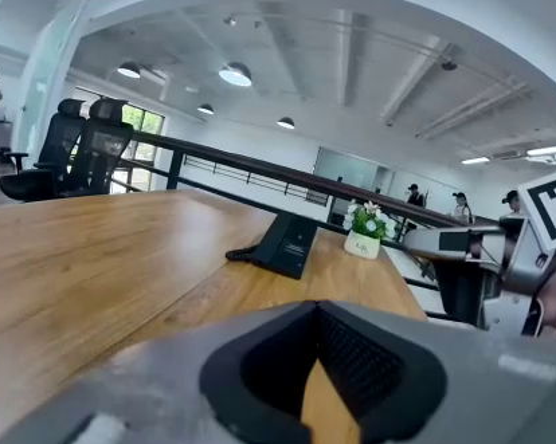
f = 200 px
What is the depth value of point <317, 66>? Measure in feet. 11.0
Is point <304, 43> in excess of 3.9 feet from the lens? yes
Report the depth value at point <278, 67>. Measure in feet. 11.8
